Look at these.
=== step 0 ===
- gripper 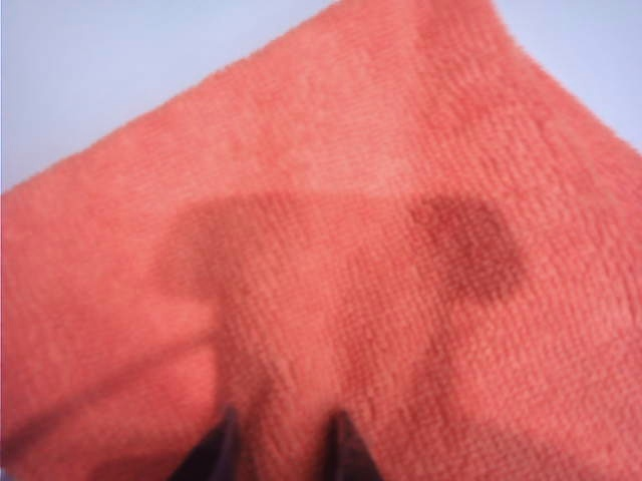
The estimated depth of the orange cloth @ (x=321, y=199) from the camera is four inches.
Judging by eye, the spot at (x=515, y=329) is four inches from the camera.
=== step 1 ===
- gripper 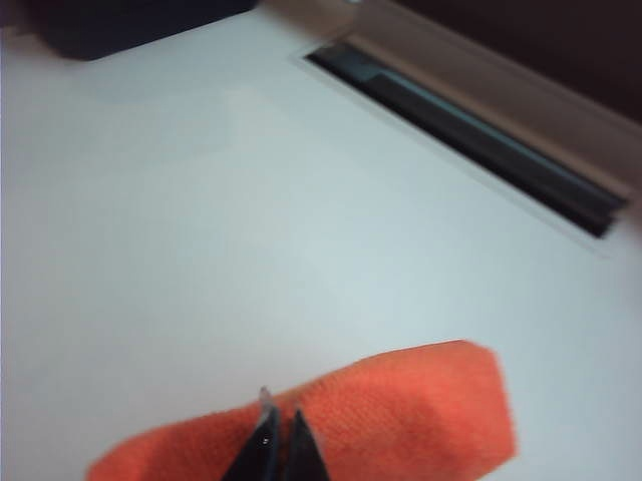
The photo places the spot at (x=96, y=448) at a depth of eleven inches.
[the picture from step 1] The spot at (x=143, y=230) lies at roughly fifteen inches from the camera.
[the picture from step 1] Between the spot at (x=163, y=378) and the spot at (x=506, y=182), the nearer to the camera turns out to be the spot at (x=163, y=378).
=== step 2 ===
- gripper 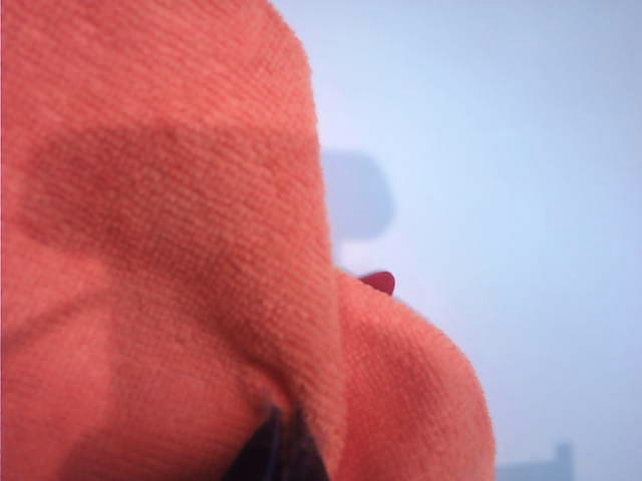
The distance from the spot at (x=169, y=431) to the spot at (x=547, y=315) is four inches.
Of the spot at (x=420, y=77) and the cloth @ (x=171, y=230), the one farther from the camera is the spot at (x=420, y=77).
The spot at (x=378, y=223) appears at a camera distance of five inches.
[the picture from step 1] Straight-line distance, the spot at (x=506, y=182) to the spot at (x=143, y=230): thirteen inches.
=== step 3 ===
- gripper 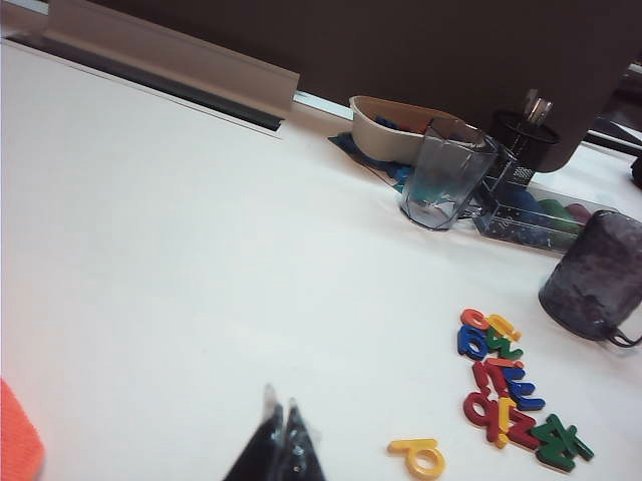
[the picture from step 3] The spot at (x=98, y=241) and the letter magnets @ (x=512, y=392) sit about thirteen inches from each other.
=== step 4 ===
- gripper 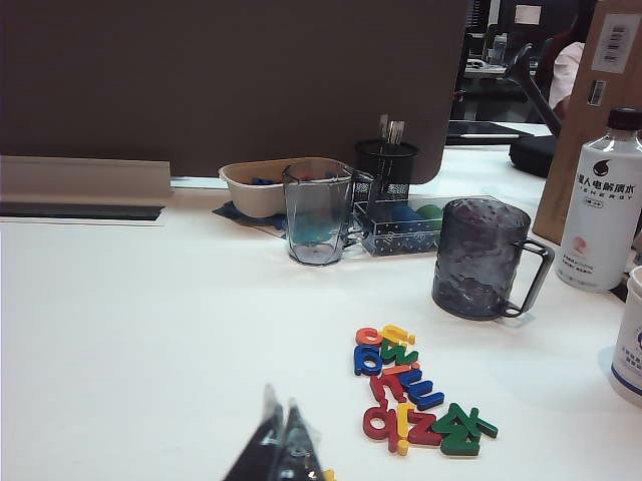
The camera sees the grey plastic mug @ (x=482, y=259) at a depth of sixteen inches.
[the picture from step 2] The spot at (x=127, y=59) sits three inches from the camera.
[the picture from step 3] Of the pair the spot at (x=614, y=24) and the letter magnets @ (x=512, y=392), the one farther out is the spot at (x=614, y=24).
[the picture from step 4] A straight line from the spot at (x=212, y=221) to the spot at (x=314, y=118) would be nine inches long.
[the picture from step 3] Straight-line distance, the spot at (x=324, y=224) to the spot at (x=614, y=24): eighteen inches.
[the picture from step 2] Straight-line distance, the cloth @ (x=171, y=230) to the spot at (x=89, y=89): one inch.
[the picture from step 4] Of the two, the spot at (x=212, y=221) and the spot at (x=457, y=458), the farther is the spot at (x=212, y=221).
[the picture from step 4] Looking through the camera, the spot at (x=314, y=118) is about twenty-seven inches away.
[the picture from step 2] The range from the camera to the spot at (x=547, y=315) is six inches.
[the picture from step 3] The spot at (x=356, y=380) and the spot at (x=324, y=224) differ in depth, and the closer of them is the spot at (x=356, y=380).
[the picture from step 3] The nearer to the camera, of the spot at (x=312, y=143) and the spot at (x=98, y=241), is the spot at (x=98, y=241).
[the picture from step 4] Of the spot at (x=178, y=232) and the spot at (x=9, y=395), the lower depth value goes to the spot at (x=9, y=395).
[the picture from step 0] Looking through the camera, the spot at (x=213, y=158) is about five inches away.
